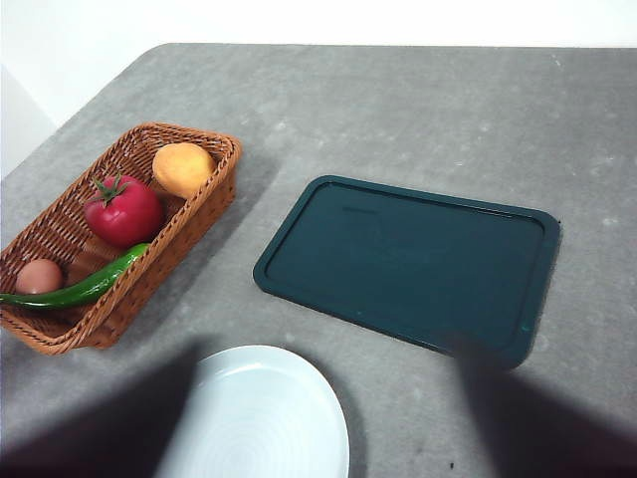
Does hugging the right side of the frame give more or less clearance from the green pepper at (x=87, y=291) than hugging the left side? More
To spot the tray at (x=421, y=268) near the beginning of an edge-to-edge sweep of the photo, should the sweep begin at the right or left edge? Right
